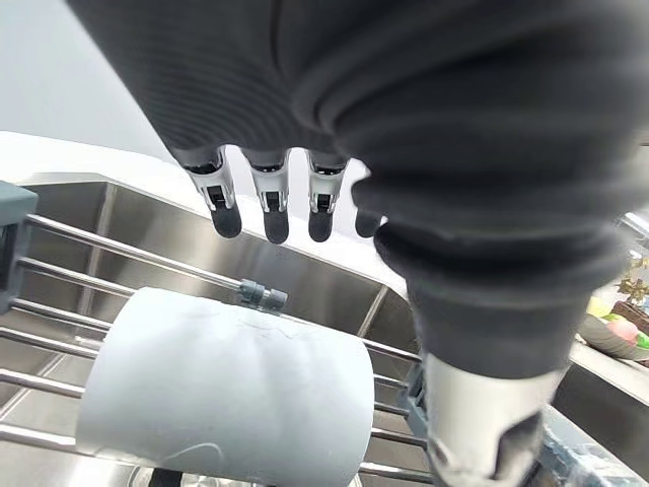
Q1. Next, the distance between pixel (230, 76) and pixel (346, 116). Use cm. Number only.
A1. 2.8

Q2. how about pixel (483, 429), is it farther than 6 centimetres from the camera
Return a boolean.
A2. true

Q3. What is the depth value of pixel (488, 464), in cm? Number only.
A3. 7.5

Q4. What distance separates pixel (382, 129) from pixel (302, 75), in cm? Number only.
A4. 2.0

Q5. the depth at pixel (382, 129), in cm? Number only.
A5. 5.9

